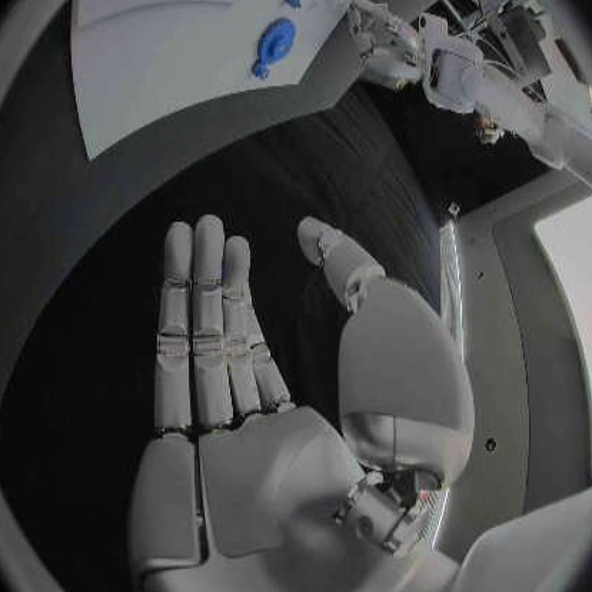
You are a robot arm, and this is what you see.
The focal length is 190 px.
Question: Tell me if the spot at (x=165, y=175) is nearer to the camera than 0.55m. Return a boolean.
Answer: true

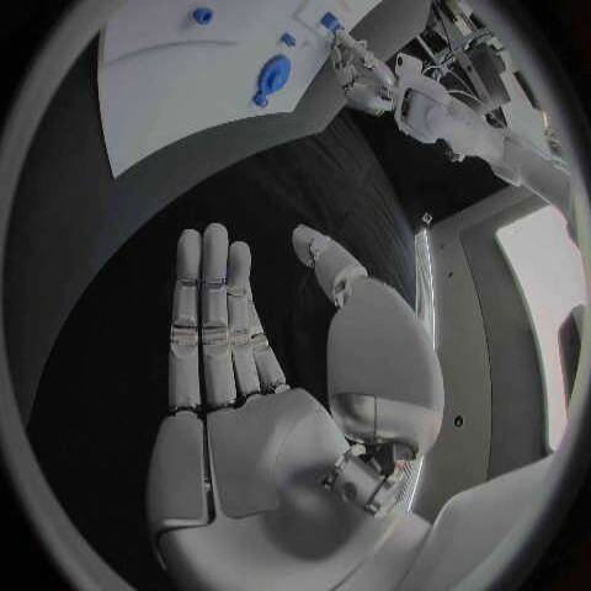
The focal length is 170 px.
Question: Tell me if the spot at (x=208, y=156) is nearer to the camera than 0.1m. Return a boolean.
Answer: false

